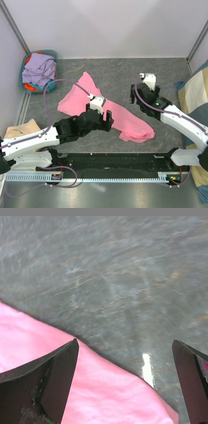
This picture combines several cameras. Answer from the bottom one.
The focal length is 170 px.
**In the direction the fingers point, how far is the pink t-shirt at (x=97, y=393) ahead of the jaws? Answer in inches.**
approximately 0.3 in

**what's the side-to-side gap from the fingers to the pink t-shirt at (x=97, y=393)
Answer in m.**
left: 0.047 m

